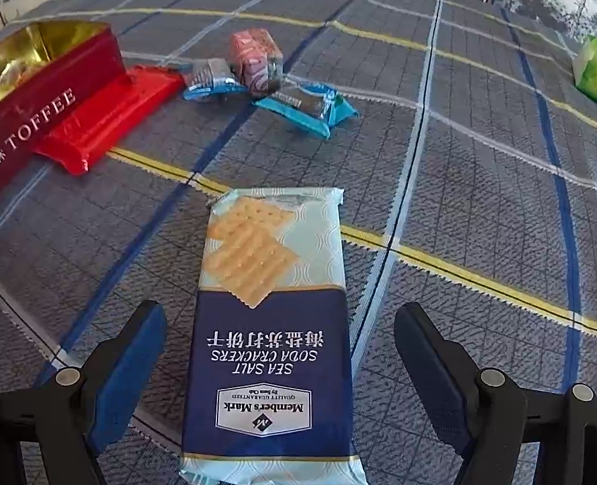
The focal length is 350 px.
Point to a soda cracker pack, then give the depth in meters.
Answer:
(271, 337), 0.114 meters

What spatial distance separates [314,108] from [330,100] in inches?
0.52

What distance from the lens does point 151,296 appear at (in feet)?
0.450

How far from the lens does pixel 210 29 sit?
285 mm

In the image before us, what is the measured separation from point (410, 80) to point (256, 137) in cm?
13.2

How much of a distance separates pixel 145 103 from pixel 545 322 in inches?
10.18

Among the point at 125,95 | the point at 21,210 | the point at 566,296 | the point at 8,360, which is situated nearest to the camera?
the point at 8,360

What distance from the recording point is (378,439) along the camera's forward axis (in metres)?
0.109

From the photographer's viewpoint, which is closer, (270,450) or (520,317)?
(270,450)

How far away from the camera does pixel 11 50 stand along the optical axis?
0.757ft

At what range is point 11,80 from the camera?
223 millimetres

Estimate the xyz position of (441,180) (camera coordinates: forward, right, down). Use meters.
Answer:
(0.176, 0.078, -0.032)

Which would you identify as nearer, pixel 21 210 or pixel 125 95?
pixel 21 210

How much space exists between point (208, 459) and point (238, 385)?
27 millimetres

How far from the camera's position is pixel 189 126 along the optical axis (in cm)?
19.8

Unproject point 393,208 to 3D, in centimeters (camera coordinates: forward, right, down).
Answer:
(16.6, 4.6, -1.6)

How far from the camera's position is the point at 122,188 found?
170 millimetres

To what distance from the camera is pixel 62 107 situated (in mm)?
188
